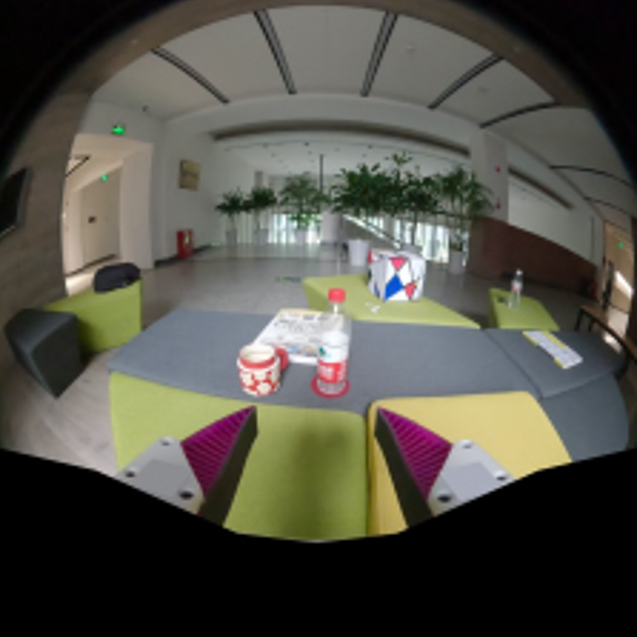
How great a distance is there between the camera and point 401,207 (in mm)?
3602

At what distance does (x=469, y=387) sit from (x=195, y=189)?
6103mm

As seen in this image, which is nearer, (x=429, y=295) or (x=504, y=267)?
(x=429, y=295)

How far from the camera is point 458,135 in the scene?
3543 mm

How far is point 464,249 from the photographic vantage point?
13.171ft

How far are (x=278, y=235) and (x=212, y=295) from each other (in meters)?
4.681

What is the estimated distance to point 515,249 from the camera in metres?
3.802

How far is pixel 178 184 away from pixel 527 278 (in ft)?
25.701

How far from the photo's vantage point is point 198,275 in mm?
3304

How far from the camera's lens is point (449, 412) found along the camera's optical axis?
42.1 centimetres

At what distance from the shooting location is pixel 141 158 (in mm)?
3000

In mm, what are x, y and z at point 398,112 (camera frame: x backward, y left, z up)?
(-3266, -1510, 3855)

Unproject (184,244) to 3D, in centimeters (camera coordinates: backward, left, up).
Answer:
(-455.6, 282.4, 155.8)

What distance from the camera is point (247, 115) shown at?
11.726 feet

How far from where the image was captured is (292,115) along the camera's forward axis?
3.769m

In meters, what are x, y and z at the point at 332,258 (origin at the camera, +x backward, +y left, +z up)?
(-4.718, -0.275, 1.153)

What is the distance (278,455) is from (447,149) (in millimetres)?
6823

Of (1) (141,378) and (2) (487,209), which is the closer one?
(1) (141,378)

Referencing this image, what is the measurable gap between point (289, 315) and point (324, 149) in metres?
7.258

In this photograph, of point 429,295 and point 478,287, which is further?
point 478,287

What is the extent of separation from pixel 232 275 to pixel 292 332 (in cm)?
284.4

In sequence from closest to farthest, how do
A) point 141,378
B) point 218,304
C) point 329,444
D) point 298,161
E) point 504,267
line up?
point 329,444 → point 141,378 → point 218,304 → point 504,267 → point 298,161

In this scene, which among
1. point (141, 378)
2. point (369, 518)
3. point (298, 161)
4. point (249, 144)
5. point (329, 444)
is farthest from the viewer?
point (298, 161)
